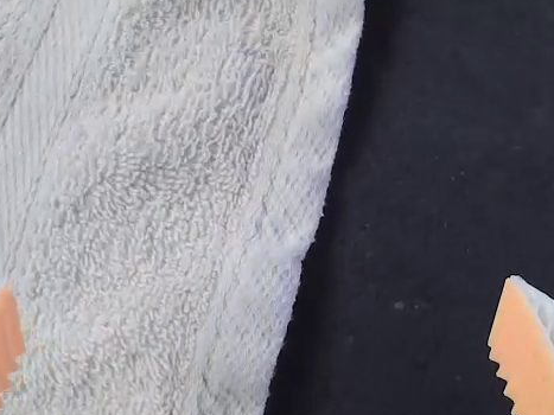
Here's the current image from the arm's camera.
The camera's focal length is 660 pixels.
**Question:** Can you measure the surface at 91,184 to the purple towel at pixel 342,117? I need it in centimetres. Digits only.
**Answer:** can't see any purple towel

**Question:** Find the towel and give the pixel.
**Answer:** 122,159

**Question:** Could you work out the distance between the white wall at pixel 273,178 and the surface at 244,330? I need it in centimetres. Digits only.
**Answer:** no white wall in view

